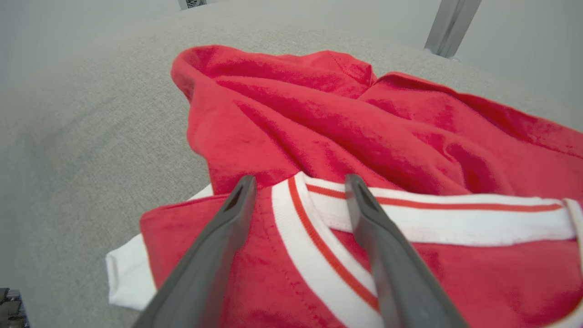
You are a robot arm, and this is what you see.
The photo places the garment at [319, 114] at a depth of 0.134 meters.
As for pixel [459, 99] and pixel [399, 66], the farther away is pixel [399, 66].
Looking through the camera, pixel [516, 63] is about 0.470 meters away.
Pixel [216, 86] is at a depth of 0.143 meters.
The distance from the camera to pixel [527, 138] is 0.145 meters.
Of pixel [160, 14] and pixel [196, 99], the camera is farther from pixel [160, 14].
